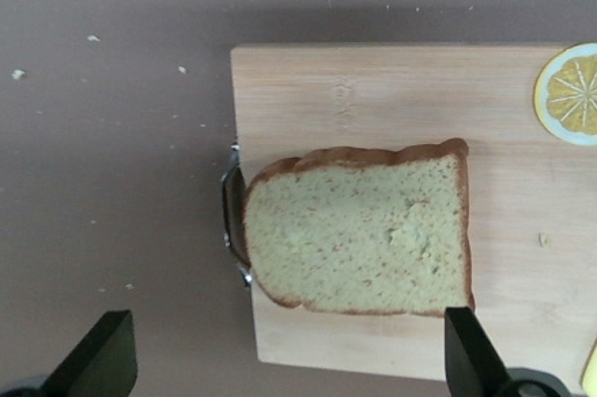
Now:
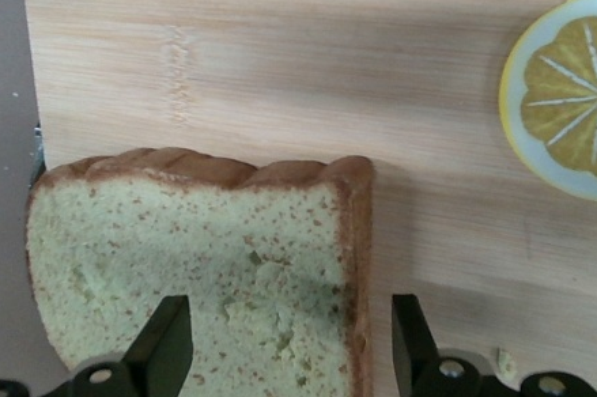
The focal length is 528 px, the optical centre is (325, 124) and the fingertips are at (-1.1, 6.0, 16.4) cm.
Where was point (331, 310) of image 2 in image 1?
[452, 224]
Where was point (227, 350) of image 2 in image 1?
[388, 260]
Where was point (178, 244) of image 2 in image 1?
[357, 202]
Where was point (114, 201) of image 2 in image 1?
[313, 183]
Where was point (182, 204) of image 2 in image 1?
[361, 178]
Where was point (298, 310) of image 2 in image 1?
[433, 228]
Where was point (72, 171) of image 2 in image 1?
[283, 168]
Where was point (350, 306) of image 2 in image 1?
[464, 219]
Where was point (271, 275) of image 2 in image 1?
[417, 210]
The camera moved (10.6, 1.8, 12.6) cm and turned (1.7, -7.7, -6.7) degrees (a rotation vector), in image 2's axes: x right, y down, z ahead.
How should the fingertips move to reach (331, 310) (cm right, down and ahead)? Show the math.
Same point in image 1: (452, 224)
Lens distortion: small
Corrected for the turn = (452, 224) rotated by (-1.7, 7.7, 6.7) degrees = (517, 264)
Parallax in x = 517 - 331 = 186 px
Pixels from centre = 517 - 325 = 192 px
Depth = (focal length × move right - pixels from centre × move ahead) / parallax = (528 × 10.6 - 192 × 12.6) / 186 = (5596.8 - 2419.2) / 186 = 3177.6 / 186 = 17.1 cm
Right of the camera = (x - centre x) × depth / focal length = (331 - 325) × 17.1 / 528 = 0.2 cm
Down from the camera = (y - centre y) × depth / focal length = (310 - 124) × 17.1 / 528 = 6.0 cm
Offset = (right, down, depth) - fingertips = (0.2, 6.0, 17.1) - (-1.1, 6.0, 16.4) = (1.3, 0.0, 0.7) cm
Would the fingertips close on that exact spot? maybe
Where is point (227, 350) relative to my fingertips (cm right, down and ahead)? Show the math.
Same point in image 1: (388, 260)
Lens distortion: small
Corrected for the turn = (388, 260) rotated by (-1.7, 7.7, 6.7) degrees = (444, 291)
Parallax in x = 444 - 227 = 217 px
Pixels from centre = 444 - 325 = 119 px
Depth = (focal length × move right - pixels from centre × move ahead) / parallax = (528 × 10.6 - 119 × 12.6) / 217 = (5596.8 - 1499.4) / 217 = 4097.4 / 217 = 18.9 cm
Right of the camera = (x - centre x) × depth / focal length = (227 - 325) × 18.9 / 528 = -3.5 cm
Down from the camera = (y - centre y) × depth / focal length = (350 - 124) × 18.9 / 528 = 8.1 cm
Offset = (right, down, depth) - fingertips = (-3.5, 8.1, 18.9) - (-1.1, 6.0, 16.4) = (-2.4, 2.1, 2.5) cm
Would the fingertips close on that exact spot? no
